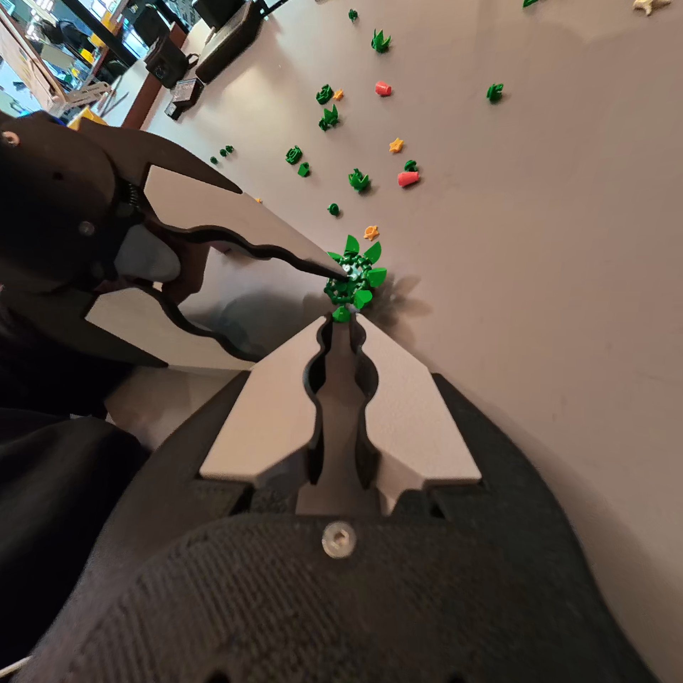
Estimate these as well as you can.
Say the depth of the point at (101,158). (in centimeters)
12.3 cm from the camera.
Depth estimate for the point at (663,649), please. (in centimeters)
Its depth is about 7.9 cm.
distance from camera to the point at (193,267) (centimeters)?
Somewhere near 18.8 cm.
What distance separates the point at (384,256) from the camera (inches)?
Roughly 6.8 in.
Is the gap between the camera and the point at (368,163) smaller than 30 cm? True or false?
True
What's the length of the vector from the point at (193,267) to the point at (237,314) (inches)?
Approximately 2.3 in.
